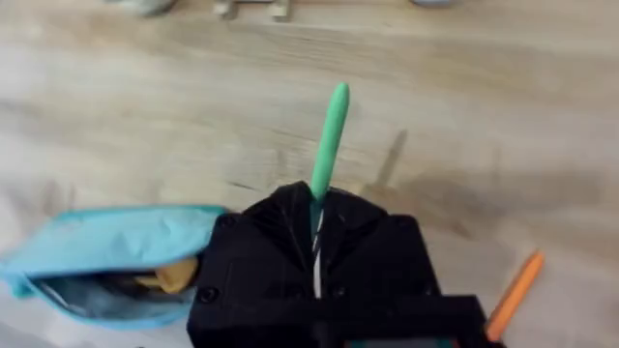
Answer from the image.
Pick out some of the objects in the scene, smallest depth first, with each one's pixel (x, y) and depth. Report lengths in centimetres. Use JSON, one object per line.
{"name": "orange marker", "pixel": [501, 316], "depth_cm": 30.4}
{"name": "light blue pencil case", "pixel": [56, 265], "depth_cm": 31.5}
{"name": "yellow object", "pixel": [172, 278], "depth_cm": 33.9}

